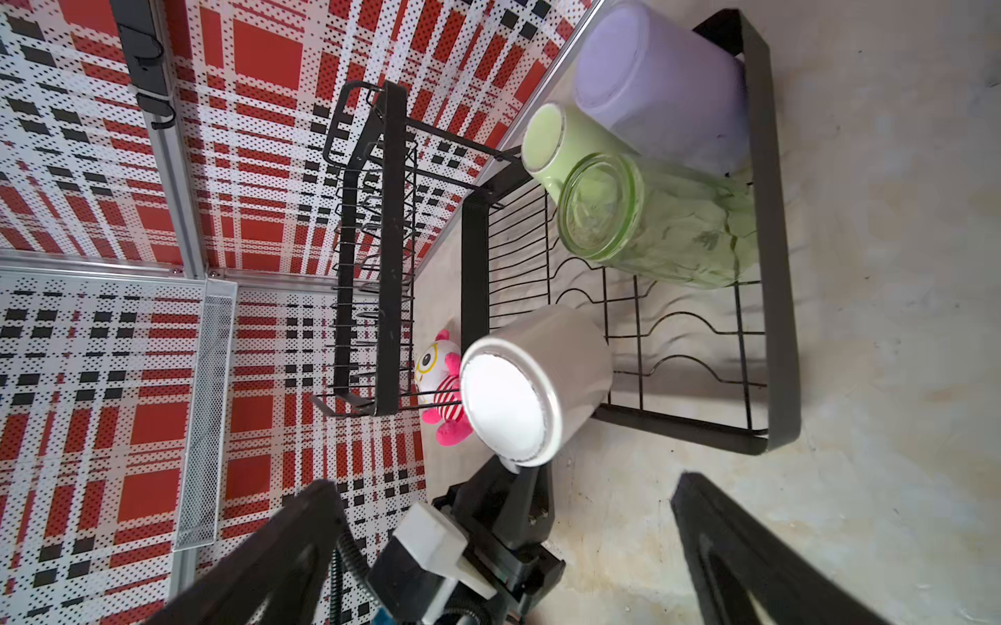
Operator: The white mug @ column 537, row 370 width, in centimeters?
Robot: It measures about 11.3 centimeters.
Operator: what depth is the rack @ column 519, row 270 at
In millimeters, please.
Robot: I'd say 529 millimeters.
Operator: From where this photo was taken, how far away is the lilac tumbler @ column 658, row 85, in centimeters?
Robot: Estimated at 21.8 centimeters.
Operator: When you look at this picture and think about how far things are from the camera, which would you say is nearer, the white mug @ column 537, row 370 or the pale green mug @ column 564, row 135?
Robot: Looks like the white mug.
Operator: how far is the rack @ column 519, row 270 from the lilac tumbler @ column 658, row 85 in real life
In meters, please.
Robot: Approximately 0.328 meters.
